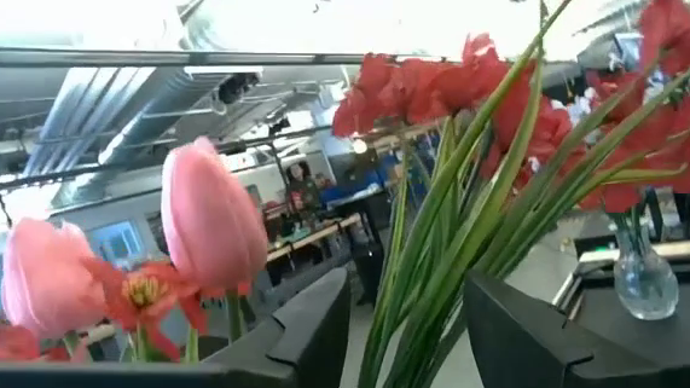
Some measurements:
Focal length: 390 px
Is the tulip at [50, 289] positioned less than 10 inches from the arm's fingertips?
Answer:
Yes
